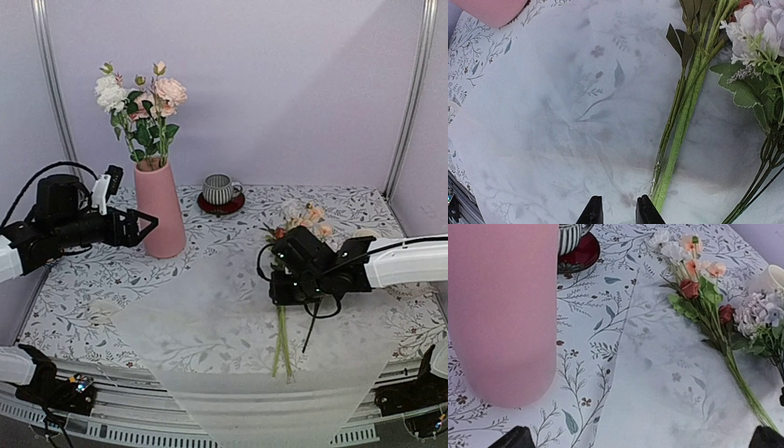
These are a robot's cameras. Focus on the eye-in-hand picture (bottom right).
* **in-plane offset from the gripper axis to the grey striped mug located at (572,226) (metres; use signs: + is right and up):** (-0.118, +0.032)
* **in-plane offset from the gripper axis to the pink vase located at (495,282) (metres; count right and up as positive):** (-0.089, +0.040)
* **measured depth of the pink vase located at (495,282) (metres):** 0.145
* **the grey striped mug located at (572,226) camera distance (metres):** 0.427
